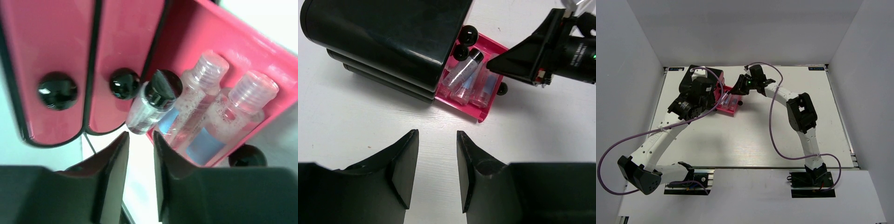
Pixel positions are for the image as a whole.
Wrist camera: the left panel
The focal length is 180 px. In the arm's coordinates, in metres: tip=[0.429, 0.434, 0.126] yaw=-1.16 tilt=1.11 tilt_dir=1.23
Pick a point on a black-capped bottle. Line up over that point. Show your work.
Black-capped bottle: at (151, 105)
Spot straight below the gripper: (190, 124)
Gap right in the image: about -0.009 m
Gap up in the image: about 0.021 m
Image right, in the arm's axes = (cos(yaw), sin(yaw)) = (cos(-1.16), sin(-1.16)) = (0.399, -0.917)
Image up, in the arm's axes = (-sin(yaw), cos(yaw)) = (0.917, 0.399)
Move = gap right * image right + gap up * image up = -0.009 * (0.399, -0.917) + 0.021 * (0.917, 0.399) = (0.016, 0.017) m
Target = tip + move = (0.429, 0.434) + (0.016, 0.017) = (0.445, 0.451) m
Distance to move = sqrt(0.016^2 + 0.017^2) = 0.023 m
Lined up to begin with (within 0.02 m)? 0.023 >= 0.02, so no
